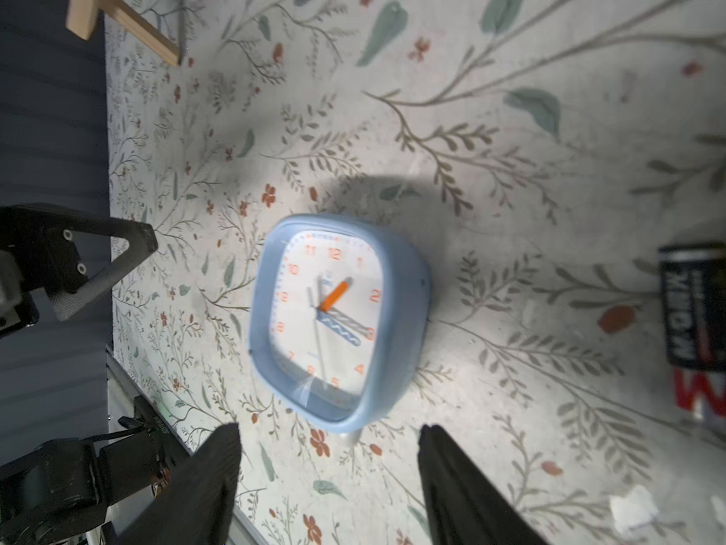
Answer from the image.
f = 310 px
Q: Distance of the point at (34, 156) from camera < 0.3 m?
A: No.
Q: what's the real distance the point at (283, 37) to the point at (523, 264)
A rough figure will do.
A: Roughly 0.21 m.
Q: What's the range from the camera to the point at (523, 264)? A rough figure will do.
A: Roughly 0.13 m.
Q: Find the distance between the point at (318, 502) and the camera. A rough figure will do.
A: Roughly 0.22 m.
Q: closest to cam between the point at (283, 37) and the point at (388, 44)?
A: The point at (388, 44).
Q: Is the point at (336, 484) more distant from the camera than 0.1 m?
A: Yes.
